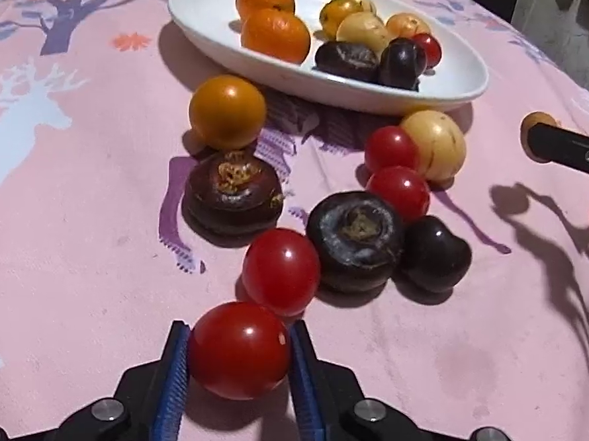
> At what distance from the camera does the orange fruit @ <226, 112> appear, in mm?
187 millimetres
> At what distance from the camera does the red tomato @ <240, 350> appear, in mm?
104 millimetres
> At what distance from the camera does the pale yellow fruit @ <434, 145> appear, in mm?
196 millimetres
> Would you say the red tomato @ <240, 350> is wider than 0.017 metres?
yes
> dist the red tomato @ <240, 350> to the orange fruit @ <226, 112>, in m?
0.121 metres
